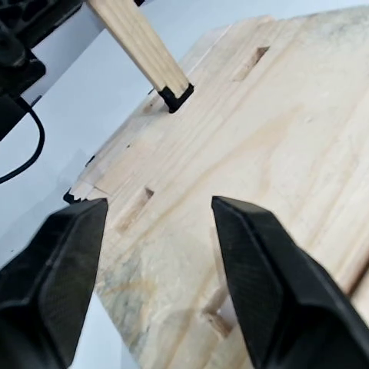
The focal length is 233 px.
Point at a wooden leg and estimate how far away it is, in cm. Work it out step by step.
Pixel: (132, 34)
Edges: (130, 56), (157, 35)
Size in pixels = sqrt((157 - 130)**2 + (56 - 35)**2) = 34 px
Actual size ~ 2.7 cm
Distance = focal length * actual size / size in pixels = 233 * 2.7 / 34 = 18.5 cm
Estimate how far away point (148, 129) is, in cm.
20.6
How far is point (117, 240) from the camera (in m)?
0.15
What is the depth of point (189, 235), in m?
0.12
